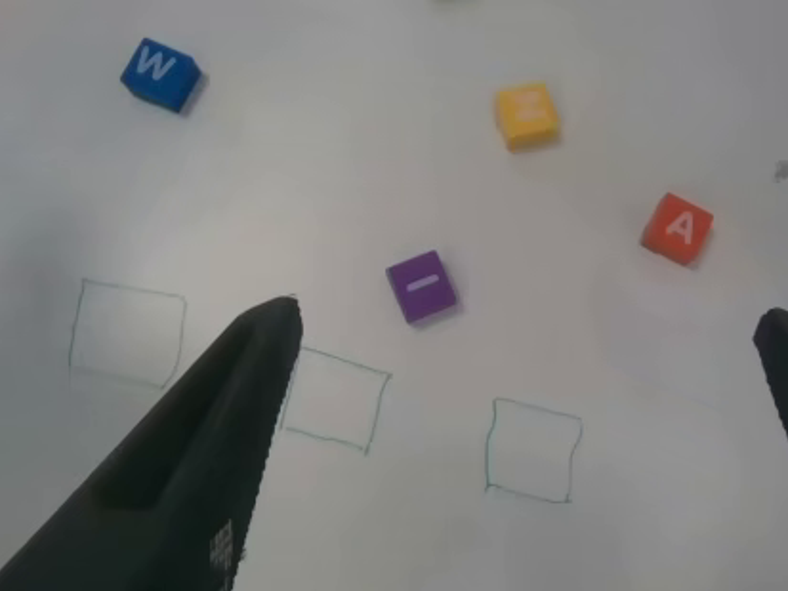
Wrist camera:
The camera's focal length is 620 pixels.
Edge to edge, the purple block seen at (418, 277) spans 2.9 centimetres.
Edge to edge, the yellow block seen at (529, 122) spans 3.3 centimetres.
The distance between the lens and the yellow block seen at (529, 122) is 35.1 centimetres.
